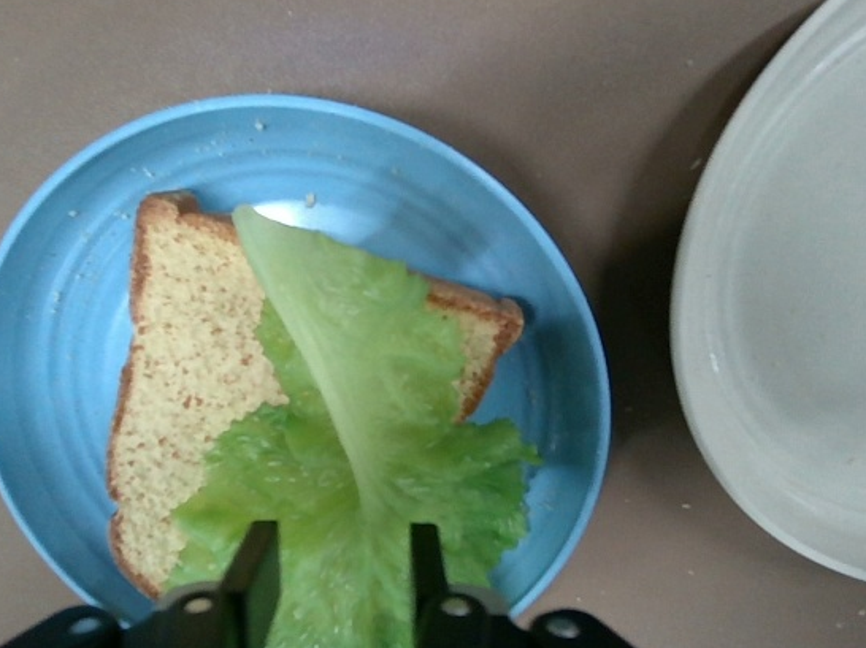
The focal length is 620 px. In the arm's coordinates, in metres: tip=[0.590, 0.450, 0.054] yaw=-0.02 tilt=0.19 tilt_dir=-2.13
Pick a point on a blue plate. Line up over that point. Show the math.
Blue plate: pixel (346, 171)
Where the gripper would land: (347, 560)
Gap right in the picture ≈ -0.005 m
Gap up in the picture ≈ 0.100 m
Picture right, in the arm's axes = (cos(yaw), sin(yaw)) = (cos(-0.02), sin(-0.02)) = (1.000, -0.020)
Picture up, in the arm's axes = (-sin(yaw), cos(yaw)) = (0.020, 1.000)
Move = gap right × picture right + gap up × picture up = -0.005 × (1.000, -0.020) + 0.100 × (0.020, 1.000) = (-0.003, 0.100) m
New position = tip + move = (0.590, 0.450) + (-0.003, 0.100) = (0.587, 0.550) m
Distance to move = √((-0.003)² + 0.100²) = 0.100 m
Lined up already (within 0.02 m)? 0.100 ≥ 0.02, so no
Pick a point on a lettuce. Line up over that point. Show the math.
Lettuce: pixel (364, 453)
Where the gripper would land: (347, 560)
Gap right in the picture ≈ 0.005 m
Gap up in the picture ≈ 0.032 m
Picture right, in the arm's axes = (cos(yaw), sin(yaw)) = (cos(-0.02), sin(-0.02)) = (1.000, -0.020)
Picture up, in the arm's axes = (-sin(yaw), cos(yaw)) = (0.020, 1.000)
Move = gap right × picture right + gap up × picture up = 0.005 × (1.000, -0.020) + 0.032 × (0.020, 1.000) = (0.006, 0.032) m
New position = tip + move = (0.590, 0.450) + (0.006, 0.032) = (0.596, 0.482) m
Distance to move = √(0.006² + 0.032²) = 0.033 m
Lined up already (within 0.02 m)? 0.033 ≥ 0.02, so no
